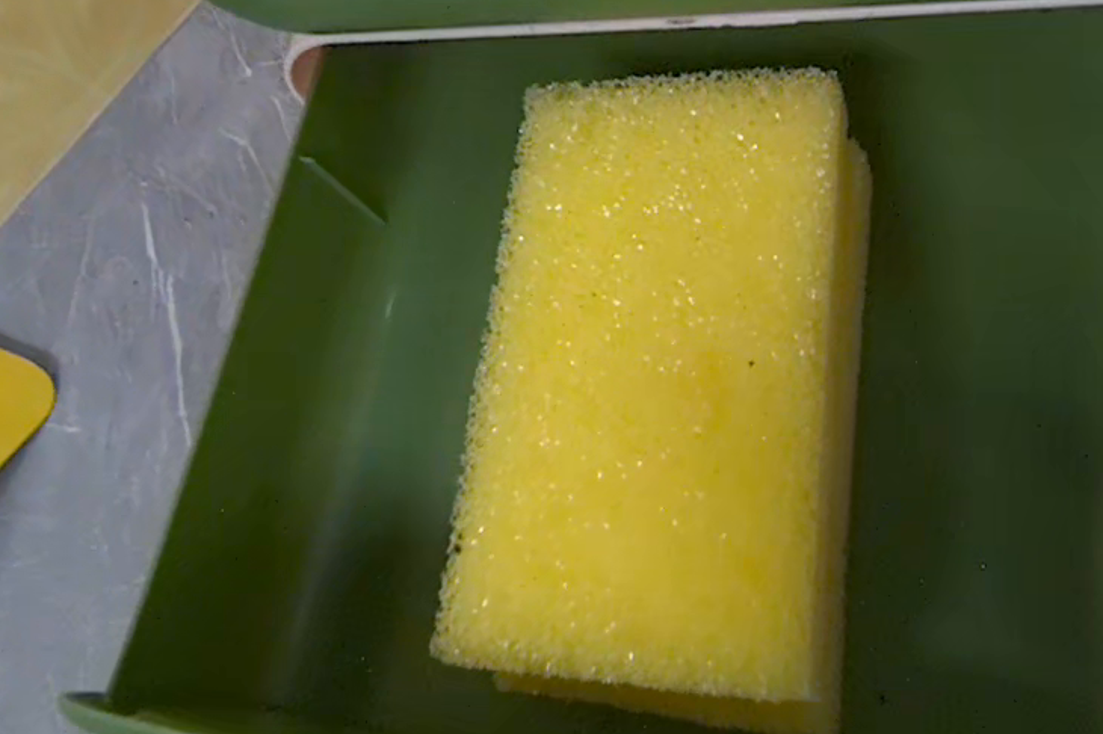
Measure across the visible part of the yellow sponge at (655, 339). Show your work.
Actual size ≈ 11.8 cm
Opposite edges: (632, 709), (672, 76)
Apparent size = √((672 − 632)² + (709 − 76)²) = 634 px
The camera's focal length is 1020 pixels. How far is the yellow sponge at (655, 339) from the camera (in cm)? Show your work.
Distance from the camera = focal length × actual size / apparent size = 1020 × 11.8 / 634 = 19.0 cm
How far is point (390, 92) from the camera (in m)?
0.251
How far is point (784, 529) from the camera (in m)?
0.182
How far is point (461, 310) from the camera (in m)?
0.248
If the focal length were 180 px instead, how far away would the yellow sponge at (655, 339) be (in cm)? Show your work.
Distance from the camera = focal length × actual size / apparent size = 180 × 11.8 / 634 = 3.4 cm
